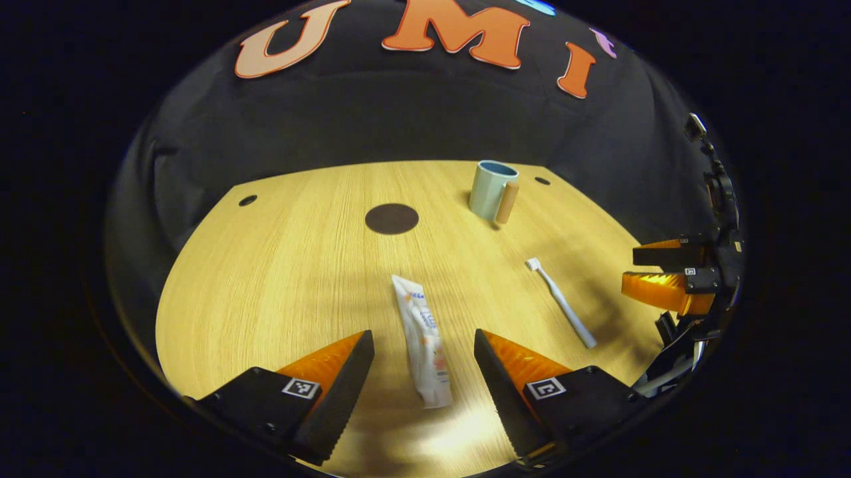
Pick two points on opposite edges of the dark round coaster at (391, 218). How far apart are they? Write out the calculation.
True span ≈ 9.0 cm
Edges: (365, 219), (418, 219)
Span in pixels = 418 - 365 = 53 px
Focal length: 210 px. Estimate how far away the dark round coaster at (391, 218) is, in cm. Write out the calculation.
Depth = focal length × true span / span in pixels = 210 × 9.0 / 53 = 35.7 cm
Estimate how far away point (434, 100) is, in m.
0.430
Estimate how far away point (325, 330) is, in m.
0.192
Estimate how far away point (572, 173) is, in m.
0.543
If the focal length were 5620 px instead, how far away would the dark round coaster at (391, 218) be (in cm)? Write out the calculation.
Depth = focal length × true span / span in pixels = 5620 × 9.0 / 53 = 954.3 cm
